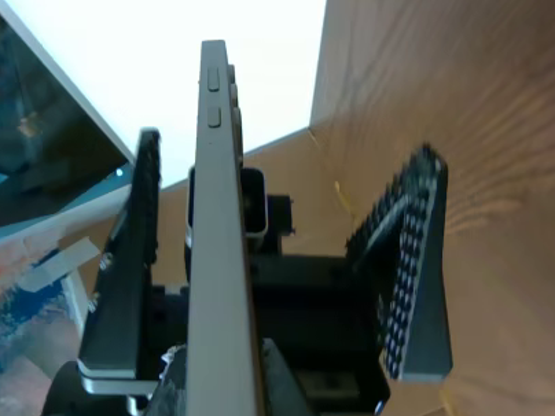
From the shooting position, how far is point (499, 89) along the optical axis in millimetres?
370

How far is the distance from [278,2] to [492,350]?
50.9 centimetres

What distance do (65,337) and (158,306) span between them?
2.492 feet

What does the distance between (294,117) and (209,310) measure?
0.852 m

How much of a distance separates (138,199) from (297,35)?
1.935 feet

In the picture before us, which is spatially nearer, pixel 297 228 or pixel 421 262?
pixel 421 262

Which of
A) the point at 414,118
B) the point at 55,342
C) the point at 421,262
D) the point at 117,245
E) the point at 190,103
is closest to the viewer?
the point at 117,245

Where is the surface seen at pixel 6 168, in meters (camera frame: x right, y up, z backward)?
(-0.468, 0.070, -0.713)

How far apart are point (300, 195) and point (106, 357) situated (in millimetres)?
826

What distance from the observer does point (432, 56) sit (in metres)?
0.436

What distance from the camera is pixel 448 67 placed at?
0.421 metres

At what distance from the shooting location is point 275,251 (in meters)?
0.236

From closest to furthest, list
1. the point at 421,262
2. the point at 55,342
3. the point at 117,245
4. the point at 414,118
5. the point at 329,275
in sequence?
the point at 117,245
the point at 421,262
the point at 329,275
the point at 414,118
the point at 55,342

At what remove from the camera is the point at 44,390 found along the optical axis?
2.579 ft

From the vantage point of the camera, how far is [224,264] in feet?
0.279

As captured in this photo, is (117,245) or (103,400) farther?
(103,400)

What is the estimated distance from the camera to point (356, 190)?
0.840 metres

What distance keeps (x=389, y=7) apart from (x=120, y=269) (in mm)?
436

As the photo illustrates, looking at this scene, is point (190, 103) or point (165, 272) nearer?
point (190, 103)

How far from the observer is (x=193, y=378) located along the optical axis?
6.6 cm

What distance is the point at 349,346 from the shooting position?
185 mm

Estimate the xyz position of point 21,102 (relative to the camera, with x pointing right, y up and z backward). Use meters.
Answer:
(-0.363, 0.151, -0.590)

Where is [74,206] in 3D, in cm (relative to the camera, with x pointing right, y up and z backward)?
(-43.4, 0.3, -90.6)
